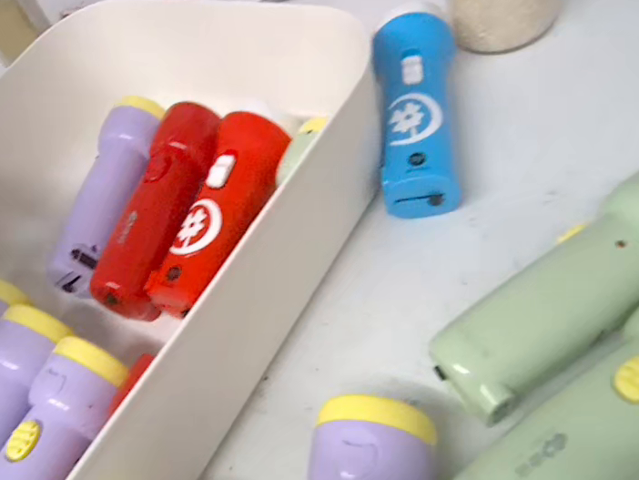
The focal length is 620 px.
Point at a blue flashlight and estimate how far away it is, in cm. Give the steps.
Location: (411, 44)
Edge pixels: (411, 8), (420, 217)
Span in pixels = √((420 − 411)² + (217 − 8)²) = 209 px
Actual span ≈ 11.4 cm
Distance from the camera = focal length × actual span ÷ span in pixels = 620 × 11.4 ÷ 209 = 33.8 cm
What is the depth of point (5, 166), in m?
0.41
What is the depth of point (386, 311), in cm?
29.1
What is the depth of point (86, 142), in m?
0.45
